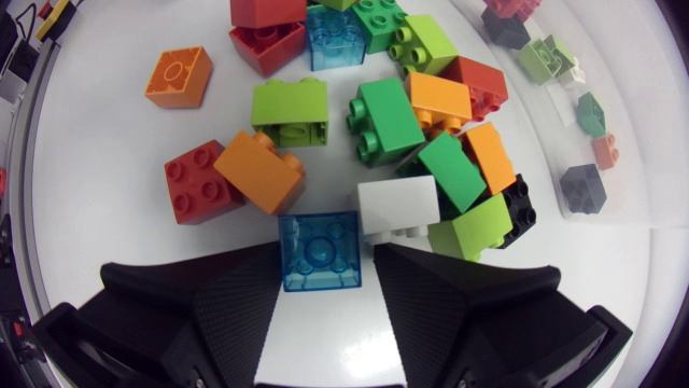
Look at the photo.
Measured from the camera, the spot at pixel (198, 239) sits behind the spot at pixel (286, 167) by 1 in.
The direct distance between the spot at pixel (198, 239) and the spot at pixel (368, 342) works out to 4 in.
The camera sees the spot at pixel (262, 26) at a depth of 4 in.
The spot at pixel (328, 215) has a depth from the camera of 4 in.
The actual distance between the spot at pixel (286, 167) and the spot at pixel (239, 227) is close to 2 in.
